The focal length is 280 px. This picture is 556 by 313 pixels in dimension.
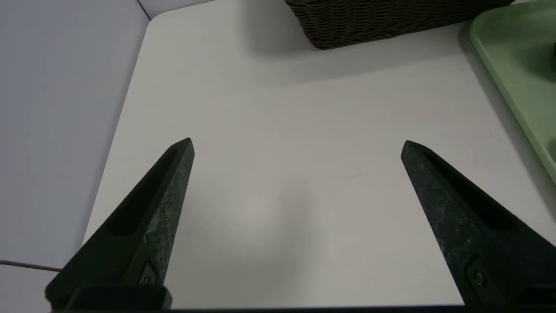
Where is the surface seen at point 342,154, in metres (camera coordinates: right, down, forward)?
(0.065, 0.000, 0.271)

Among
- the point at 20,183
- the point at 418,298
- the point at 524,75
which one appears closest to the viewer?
the point at 418,298

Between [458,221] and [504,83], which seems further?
[504,83]

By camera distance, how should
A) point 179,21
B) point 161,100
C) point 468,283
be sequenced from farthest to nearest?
point 179,21, point 161,100, point 468,283

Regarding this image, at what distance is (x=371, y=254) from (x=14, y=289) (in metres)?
0.29

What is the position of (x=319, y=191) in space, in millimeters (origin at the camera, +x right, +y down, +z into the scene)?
(41, 34, 258)

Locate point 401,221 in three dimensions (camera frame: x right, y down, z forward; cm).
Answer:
(10.4, 5.5, 23.0)

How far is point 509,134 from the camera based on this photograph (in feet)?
0.81

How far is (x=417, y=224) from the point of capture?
0.23 meters

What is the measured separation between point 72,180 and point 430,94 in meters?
0.38

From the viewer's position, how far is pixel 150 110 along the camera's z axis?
357mm

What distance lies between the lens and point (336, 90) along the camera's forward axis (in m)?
0.31

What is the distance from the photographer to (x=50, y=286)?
0.198 ft

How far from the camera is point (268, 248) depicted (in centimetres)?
24.3

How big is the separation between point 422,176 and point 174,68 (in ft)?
1.21

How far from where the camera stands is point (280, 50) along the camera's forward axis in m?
0.36

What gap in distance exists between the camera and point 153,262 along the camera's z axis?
0.08m

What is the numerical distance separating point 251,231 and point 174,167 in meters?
0.17

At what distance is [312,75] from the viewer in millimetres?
328

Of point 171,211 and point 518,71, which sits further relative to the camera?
point 518,71

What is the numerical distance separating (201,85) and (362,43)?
206 millimetres

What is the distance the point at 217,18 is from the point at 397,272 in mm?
406

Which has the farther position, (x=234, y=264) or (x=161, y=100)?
(x=161, y=100)
